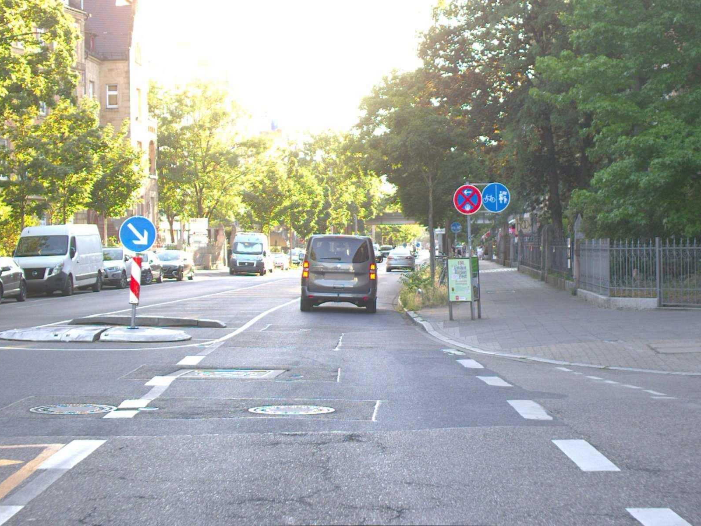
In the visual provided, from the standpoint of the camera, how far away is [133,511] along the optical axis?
338 inches

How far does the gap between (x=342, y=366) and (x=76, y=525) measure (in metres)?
11.2

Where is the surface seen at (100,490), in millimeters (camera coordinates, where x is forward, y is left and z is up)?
(9294, 1545, -1394)

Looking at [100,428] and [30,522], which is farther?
[100,428]

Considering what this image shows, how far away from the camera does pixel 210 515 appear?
848 cm

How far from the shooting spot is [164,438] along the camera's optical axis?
11942 mm

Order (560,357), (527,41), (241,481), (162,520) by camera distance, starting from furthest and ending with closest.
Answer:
1. (527,41)
2. (560,357)
3. (241,481)
4. (162,520)

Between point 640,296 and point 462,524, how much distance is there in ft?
77.3

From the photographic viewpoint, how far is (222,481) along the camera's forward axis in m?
9.68

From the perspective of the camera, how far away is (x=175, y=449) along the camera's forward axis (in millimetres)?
11280

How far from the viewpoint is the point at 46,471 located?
398 inches

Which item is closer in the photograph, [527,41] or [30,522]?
[30,522]

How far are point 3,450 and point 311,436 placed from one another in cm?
240

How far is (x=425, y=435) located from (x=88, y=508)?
12.9ft

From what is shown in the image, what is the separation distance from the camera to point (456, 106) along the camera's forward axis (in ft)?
160

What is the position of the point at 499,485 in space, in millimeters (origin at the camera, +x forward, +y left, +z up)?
(9554, -950, -1405)

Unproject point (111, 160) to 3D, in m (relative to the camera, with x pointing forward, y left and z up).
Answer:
(69.21, 11.01, 4.67)

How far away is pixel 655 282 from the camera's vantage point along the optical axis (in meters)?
35.1

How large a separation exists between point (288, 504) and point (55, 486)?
5.38ft

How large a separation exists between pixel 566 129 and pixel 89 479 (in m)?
41.1

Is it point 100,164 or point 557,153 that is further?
point 100,164

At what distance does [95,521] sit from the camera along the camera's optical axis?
8.21 m

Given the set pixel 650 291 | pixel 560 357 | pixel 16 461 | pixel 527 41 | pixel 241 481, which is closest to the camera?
pixel 241 481
